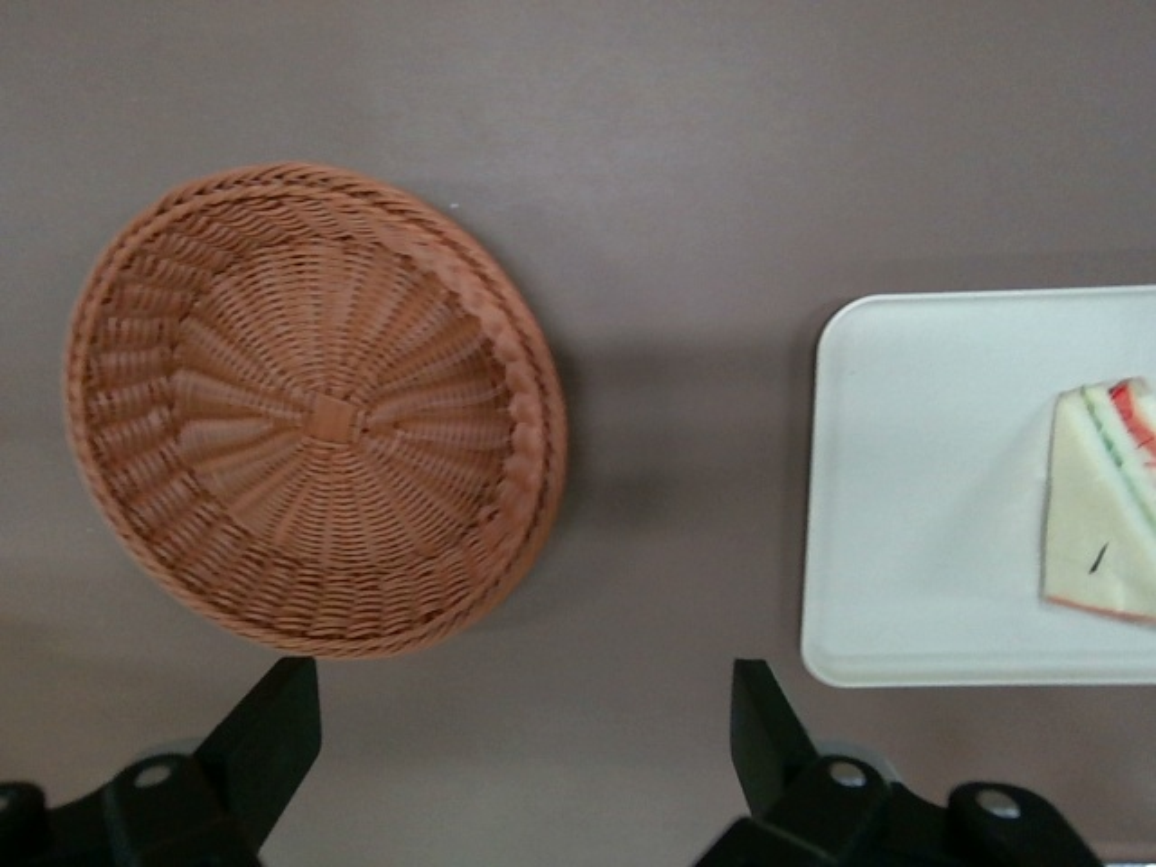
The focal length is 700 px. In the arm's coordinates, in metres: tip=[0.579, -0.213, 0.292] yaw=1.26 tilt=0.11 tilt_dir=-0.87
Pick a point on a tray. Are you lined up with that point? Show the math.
Tray: at (922, 486)
Going straight down, the gripper lands at: (586, 409)
Gap right in the image ≈ 0.215 m
Gap up in the image ≈ -0.051 m
Image right, in the arm's axes = (cos(yaw), sin(yaw)) = (cos(1.26), sin(1.26)) = (0.306, 0.952)
Image up, in the arm's axes = (-sin(yaw), cos(yaw)) = (-0.952, 0.306)
Move = gap right × image right + gap up × image up = 0.215 × (0.306, 0.952) + (-0.051) × (-0.952, 0.306) = (0.114, 0.189) m
New position = tip + move = (0.579, -0.213) + (0.114, 0.189) = (0.693, -0.024) m
Length of the move = √(0.114² + 0.189²) = 0.221 m
Lined up (within 0.02 m)? 0.221 ≥ 0.02, so no
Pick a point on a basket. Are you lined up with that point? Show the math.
Basket: at (318, 407)
Going straight down, the gripper lands at: (586, 409)
Gap right in the image ≈ -0.167 m
Gap up in the image ≈ 0.005 m
Image right, in the arm's axes = (cos(yaw), sin(yaw)) = (cos(1.26), sin(1.26)) = (0.306, 0.952)
Image up, in the arm's axes = (-sin(yaw), cos(yaw)) = (-0.952, 0.306)
Move = gap right × image right + gap up × image up = -0.167 × (0.306, 0.952) + 0.005 × (-0.952, 0.306) = (-0.056, -0.157) m
New position = tip + move = (0.579, -0.213) + (-0.056, -0.157) = (0.523, -0.370) m
Length of the move = √((-0.056)² + (-0.157)²) = 0.167 m
Lined up (within 0.02 m)? 0.167 ≥ 0.02, so no
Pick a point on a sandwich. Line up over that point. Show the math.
Sandwich: at (1108, 499)
Going straight down, the gripper lands at: (586, 409)
Gap right in the image ≈ 0.332 m
Gap up in the image ≈ -0.059 m
Image right, in the arm's axes = (cos(yaw), sin(yaw)) = (cos(1.26), sin(1.26)) = (0.306, 0.952)
Image up, in the arm's axes = (-sin(yaw), cos(yaw)) = (-0.952, 0.306)
Move = gap right × image right + gap up × image up = 0.332 × (0.306, 0.952) + (-0.059) × (-0.952, 0.306) = (0.158, 0.298) m
New position = tip + move = (0.579, -0.213) + (0.158, 0.298) = (0.737, 0.085) m
Length of the move = √(0.158² + 0.298²) = 0.337 m
Lined up already (within 0.02 m)? 0.337 ≥ 0.02, so no
